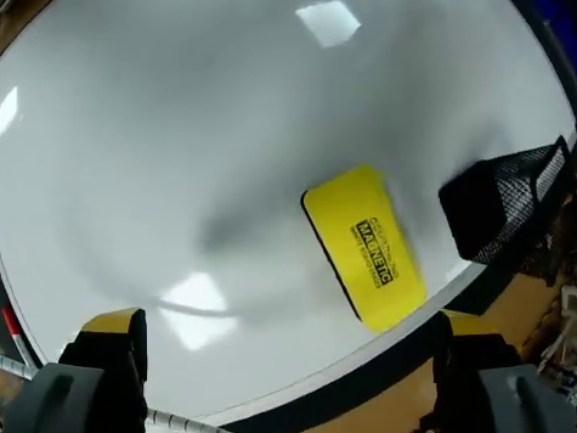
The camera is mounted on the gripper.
[request] Length of the straight line joining the point at (281, 224) and the point at (191, 344)?
Options: 6.3 centimetres | 11.9 centimetres
[reply] 11.9 centimetres
[request] Length of the straight line joining the point at (92, 139) and the point at (242, 79)?
Options: 7.0 centimetres | 13.7 centimetres | 26.9 centimetres | 3.5 centimetres
[reply] 13.7 centimetres
[request] Length of the straight line joining the point at (436, 232) and the point at (237, 274)?
Options: 10.8 centimetres | 15.9 centimetres
[reply] 15.9 centimetres
[request] How far is the point at (281, 224) from me, looking through this camera?
Options: 36.9 centimetres | 8.3 centimetres | 77.6 centimetres | 17.5 centimetres
[reply] 17.5 centimetres
[request] Estimate depth: the point at (242, 79).
Options: 27.4 centimetres | 44.1 centimetres | 17.1 centimetres
[reply] 17.1 centimetres
